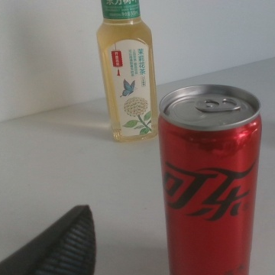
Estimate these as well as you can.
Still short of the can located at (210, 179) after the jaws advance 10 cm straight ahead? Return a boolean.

false

